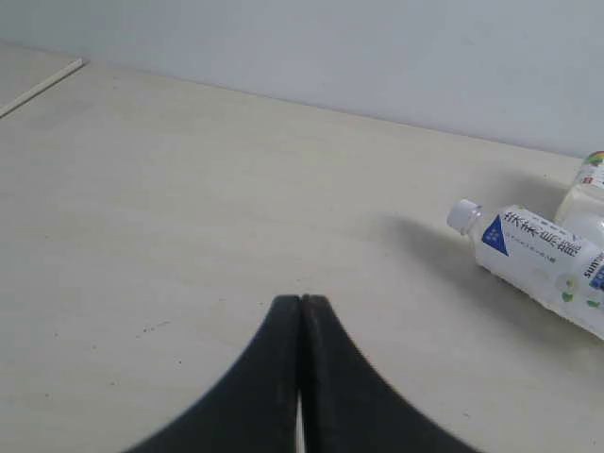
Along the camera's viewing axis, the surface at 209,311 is 339 mm out.
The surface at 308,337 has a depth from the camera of 94 mm.
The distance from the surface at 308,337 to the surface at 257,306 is 262 mm.
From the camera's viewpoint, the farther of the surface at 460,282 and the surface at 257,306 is the surface at 460,282.
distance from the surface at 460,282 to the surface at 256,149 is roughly 270 mm
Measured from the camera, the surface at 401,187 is 523 mm away.
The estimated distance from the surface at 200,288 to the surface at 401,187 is 266 mm.
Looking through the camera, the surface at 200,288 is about 356 mm away.
